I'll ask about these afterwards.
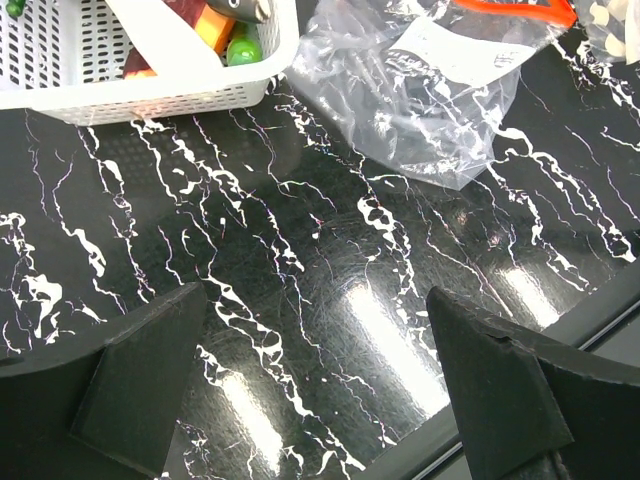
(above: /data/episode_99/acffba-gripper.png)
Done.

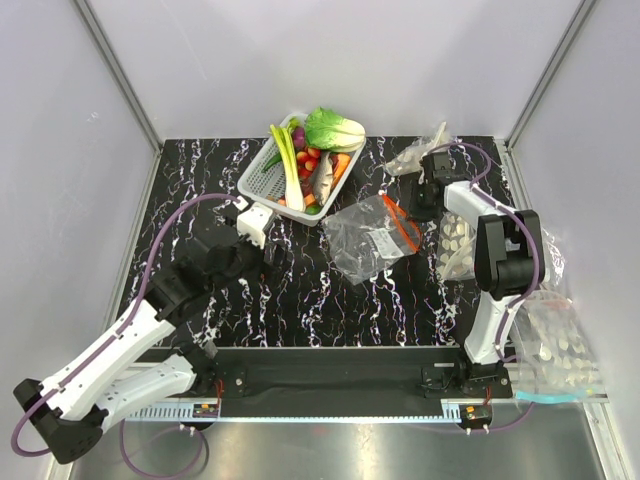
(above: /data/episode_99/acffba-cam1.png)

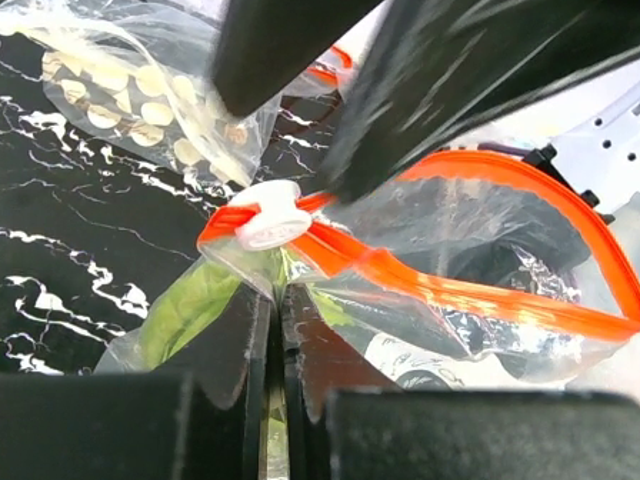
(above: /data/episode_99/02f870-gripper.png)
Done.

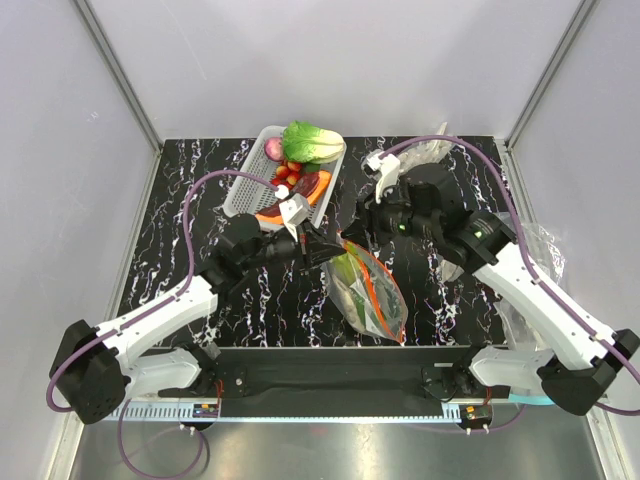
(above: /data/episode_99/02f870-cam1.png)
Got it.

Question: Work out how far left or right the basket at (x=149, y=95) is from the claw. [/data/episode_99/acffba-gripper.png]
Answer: Left by 12.9 cm.

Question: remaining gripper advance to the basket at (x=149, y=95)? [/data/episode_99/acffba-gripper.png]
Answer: About 19.2 cm.

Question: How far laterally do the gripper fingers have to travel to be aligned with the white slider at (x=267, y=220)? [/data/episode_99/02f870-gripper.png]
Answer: Left by 0.2 cm.

